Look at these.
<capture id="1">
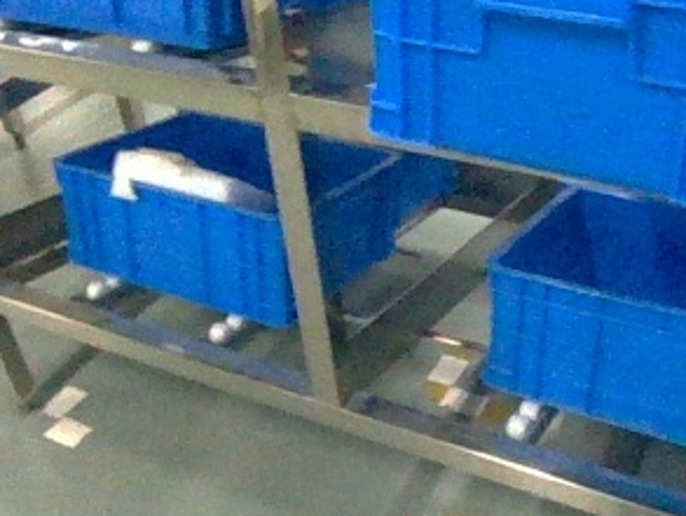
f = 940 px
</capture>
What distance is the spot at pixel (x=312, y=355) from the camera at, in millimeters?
1100

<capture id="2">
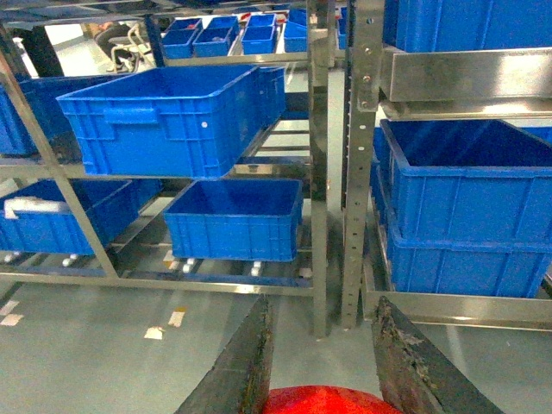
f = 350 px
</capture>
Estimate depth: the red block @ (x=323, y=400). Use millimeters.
76

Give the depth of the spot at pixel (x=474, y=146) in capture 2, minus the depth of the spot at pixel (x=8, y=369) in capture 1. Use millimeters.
-443

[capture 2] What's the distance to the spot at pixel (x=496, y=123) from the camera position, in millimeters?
1015

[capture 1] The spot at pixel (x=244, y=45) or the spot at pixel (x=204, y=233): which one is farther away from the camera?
spot at pixel (x=204, y=233)

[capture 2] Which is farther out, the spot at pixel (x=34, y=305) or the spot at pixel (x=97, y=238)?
spot at pixel (x=34, y=305)

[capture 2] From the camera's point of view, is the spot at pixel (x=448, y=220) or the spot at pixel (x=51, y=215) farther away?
spot at pixel (x=51, y=215)

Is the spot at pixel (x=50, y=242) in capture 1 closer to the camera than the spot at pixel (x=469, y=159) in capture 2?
no

